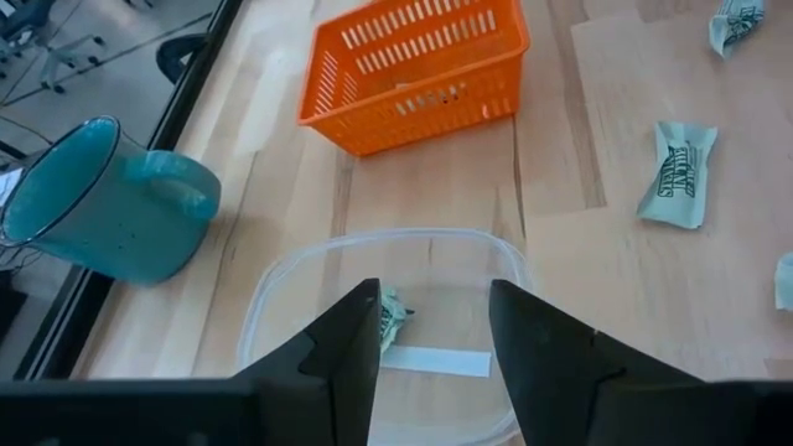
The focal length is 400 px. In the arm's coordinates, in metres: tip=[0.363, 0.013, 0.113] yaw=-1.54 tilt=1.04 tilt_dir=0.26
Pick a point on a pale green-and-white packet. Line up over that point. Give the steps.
Pale green-and-white packet: at (673, 202)
Spot straight below the gripper: (505, 394)
Gap right in the image ≈ 0.097 m
Gap up in the image ≈ 0.077 m
Image right, in the arm's axes = (cos(yaw), sin(yaw)) = (cos(-1.54), sin(-1.54)) = (0.031, -1.000)
Image up, in the arm's axes = (-sin(yaw), cos(yaw)) = (1.000, 0.031)
Move = gap right × image right + gap up × image up = 0.097 × (0.031, -1.000) + 0.077 × (1.000, 0.031) = (0.080, -0.095) m
Target = tip + move = (0.363, 0.013) + (0.080, -0.095) = (0.443, -0.082) m
Distance to move = √(0.080² + (-0.095)²) = 0.124 m
Lined up to begin with (within 0.02 m)? 0.124 ≥ 0.02, so no
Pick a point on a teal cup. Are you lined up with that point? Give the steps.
Teal cup: at (114, 202)
Spot straight below the gripper: (505, 394)
Gap right in the image ≈ -0.230 m
Gap up in the image ≈ 0.127 m
Image right, in the arm's axes = (cos(yaw), sin(yaw)) = (cos(-1.54), sin(-1.54)) = (0.031, -1.000)
Image up, in the arm's axes = (-sin(yaw), cos(yaw)) = (1.000, 0.031)
Move = gap right × image right + gap up × image up = -0.230 × (0.031, -1.000) + 0.127 × (1.000, 0.031) = (0.120, 0.234) m
Target = tip + move = (0.363, 0.013) + (0.120, 0.234) = (0.483, 0.247) m
Distance to move = √(0.120² + 0.234²) = 0.263 m
Lined up (within 0.02 m)? 0.263 ≥ 0.02, so no
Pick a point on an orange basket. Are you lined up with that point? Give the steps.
Orange basket: at (416, 45)
Spot straight below the gripper: (505, 394)
Gap right in the image ≈ -0.022 m
Gap up in the image ≈ 0.264 m
Image right, in the arm's axes = (cos(yaw), sin(yaw)) = (cos(-1.54), sin(-1.54)) = (0.031, -1.000)
Image up, in the arm's axes = (-sin(yaw), cos(yaw)) = (1.000, 0.031)
Move = gap right × image right + gap up × image up = -0.022 × (0.031, -1.000) + 0.264 × (1.000, 0.031) = (0.263, 0.030) m
Target = tip + move = (0.363, 0.013) + (0.263, 0.030) = (0.626, 0.043) m
Distance to move = √(0.263² + 0.030²) = 0.265 m
Lined up (within 0.02 m)? 0.265 ≥ 0.02, so no
